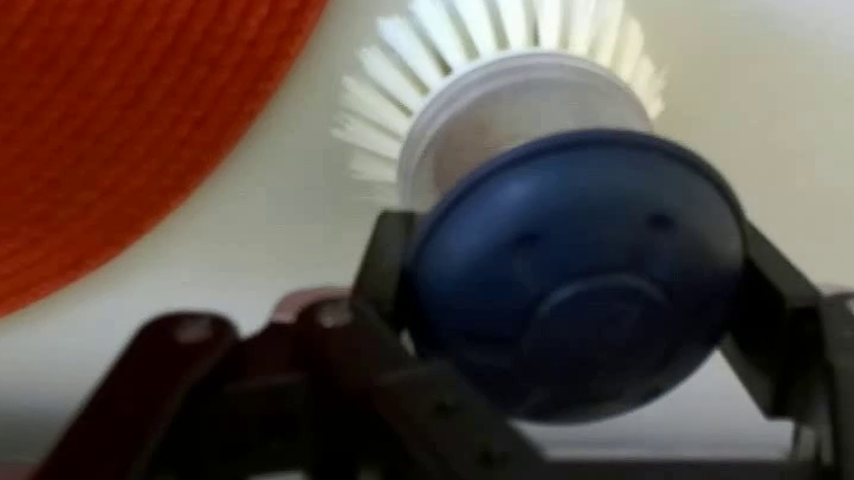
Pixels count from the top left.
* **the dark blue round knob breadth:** 53 millimetres
